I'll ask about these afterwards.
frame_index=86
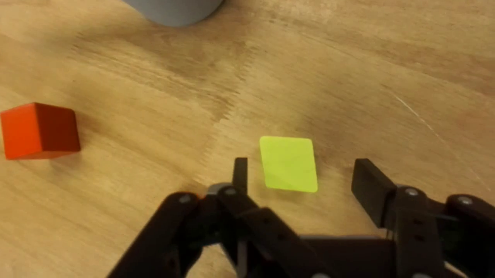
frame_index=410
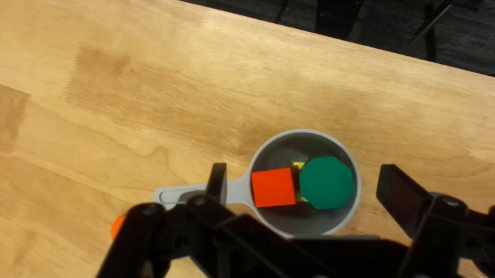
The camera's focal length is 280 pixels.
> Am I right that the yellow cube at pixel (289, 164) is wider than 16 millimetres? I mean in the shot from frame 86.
yes
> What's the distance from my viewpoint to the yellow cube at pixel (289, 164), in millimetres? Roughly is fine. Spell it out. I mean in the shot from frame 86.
one hundred forty-nine millimetres
